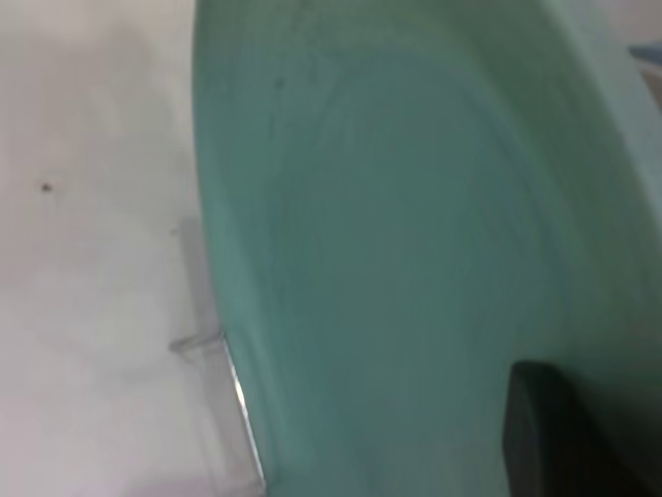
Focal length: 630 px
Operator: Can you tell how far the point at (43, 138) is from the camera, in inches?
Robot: Roughly 13.0 inches.
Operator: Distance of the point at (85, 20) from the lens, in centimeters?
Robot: Roughly 36.2 centimeters.
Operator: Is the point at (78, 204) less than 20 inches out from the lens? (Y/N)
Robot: Y.
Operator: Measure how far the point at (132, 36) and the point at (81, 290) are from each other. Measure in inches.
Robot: Roughly 6.1 inches.
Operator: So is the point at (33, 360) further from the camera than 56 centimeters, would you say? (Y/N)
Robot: N.
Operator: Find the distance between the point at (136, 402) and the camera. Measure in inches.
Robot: Roughly 11.9 inches.
